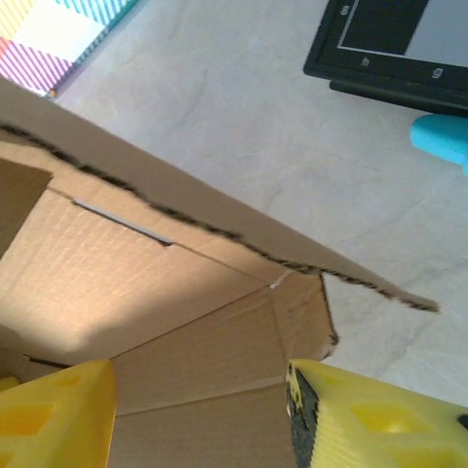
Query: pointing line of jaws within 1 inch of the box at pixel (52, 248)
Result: No.
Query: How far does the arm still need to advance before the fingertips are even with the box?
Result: ~3 inches.
